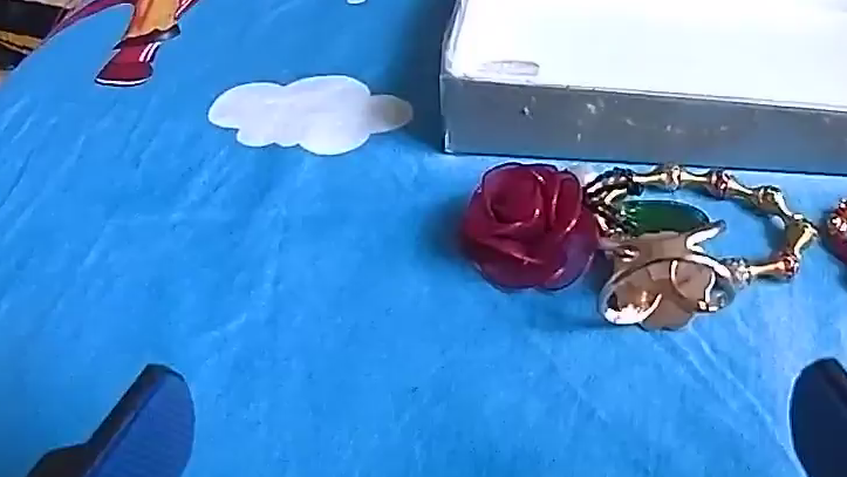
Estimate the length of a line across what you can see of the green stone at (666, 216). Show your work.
Actual size ≈ 3.1 cm
Edges: (620, 216), (707, 216)
Size in the image = 707 − 620 = 87 px
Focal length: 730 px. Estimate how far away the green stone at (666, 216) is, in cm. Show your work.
Distance from the camera = focal length × actual size / size in the image = 730 × 3.1 / 87 = 26.0 cm
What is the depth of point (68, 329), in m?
0.197
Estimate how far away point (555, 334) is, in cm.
20.5
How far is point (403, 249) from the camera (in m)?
0.234
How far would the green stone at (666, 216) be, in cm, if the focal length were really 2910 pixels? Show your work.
Distance from the camera = focal length × actual size / size in the image = 2910 × 3.1 / 87 = 103.7 cm
